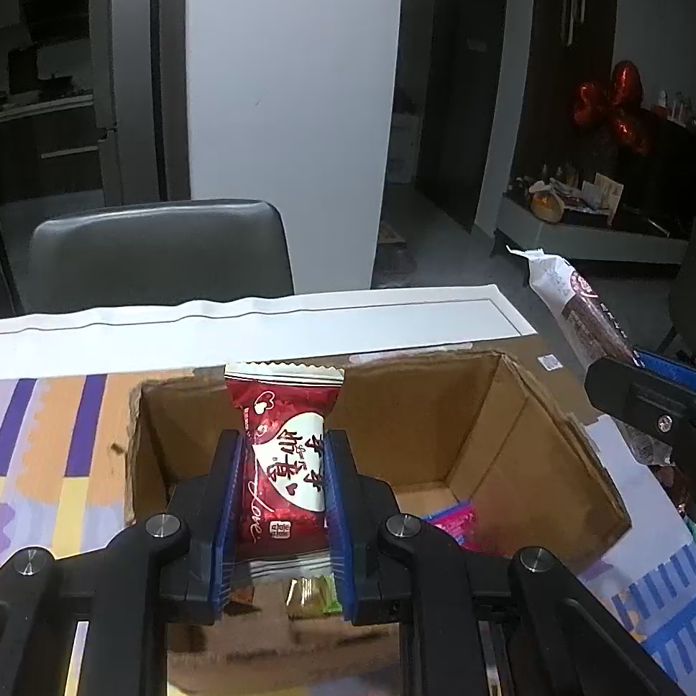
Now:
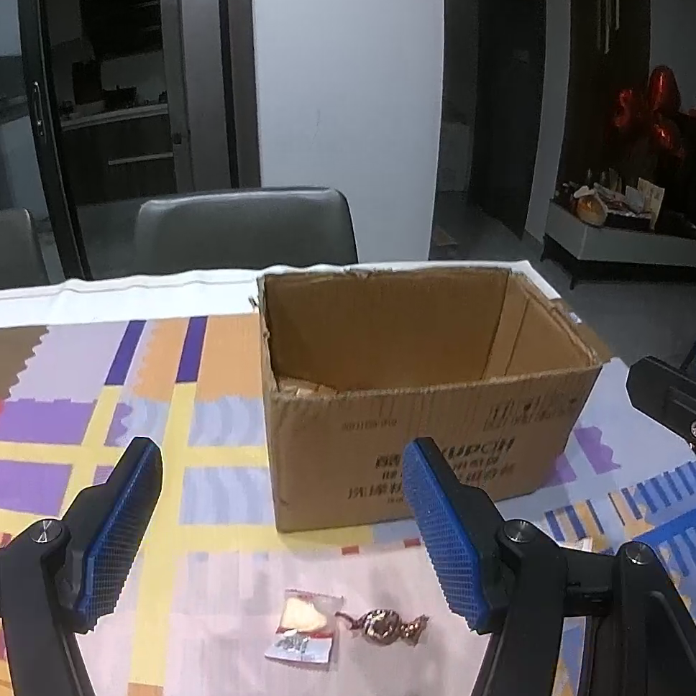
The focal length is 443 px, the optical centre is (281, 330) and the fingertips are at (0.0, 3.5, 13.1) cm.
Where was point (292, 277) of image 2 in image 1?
[184, 385]
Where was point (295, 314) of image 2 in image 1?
[192, 426]
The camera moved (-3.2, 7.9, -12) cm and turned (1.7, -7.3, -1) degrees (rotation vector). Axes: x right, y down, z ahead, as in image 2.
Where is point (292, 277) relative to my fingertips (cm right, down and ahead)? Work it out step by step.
Same point in image 1: (184, 385)
Lens distortion: small
Without the rotation = (184, 385) rotated by (-1.7, 7.3, 1) degrees = (241, 396)
Parallax in y = 396 - 277 = 119 px
Pixels from centre = 396 - 330 = 66 px
Depth = (focal length * move down - pixels from centre * move ahead) / parallax = (443 * 7.9 - 66 * (-12)) / 119 = (3499.7 - (-792)) / 119 = 4291.7 / 119 = 36.1 cm
Right of the camera = (x - centre x) * depth / focal length = (292 - 281) * 36.1 / 443 = 0.9 cm
Down from the camera = (y - centre y) * depth / focal length = (277 - 330) * 36.1 / 443 = -4.3 cm
Offset = (right, down, depth) - fingertips = (0.9, -4.3, 36.1) - (0.0, 3.5, 13.1) = (0.9, -7.8, 23.0) cm
Between the fingers? no
